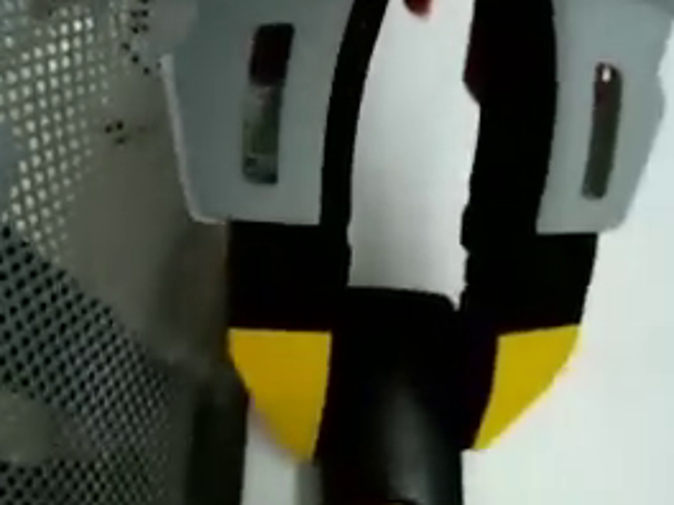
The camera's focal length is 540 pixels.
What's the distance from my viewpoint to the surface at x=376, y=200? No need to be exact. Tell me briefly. 16 centimeters.
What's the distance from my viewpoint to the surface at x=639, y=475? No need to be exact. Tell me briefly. 14 centimeters.
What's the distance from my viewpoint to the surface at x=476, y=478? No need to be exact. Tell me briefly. 14 centimeters.
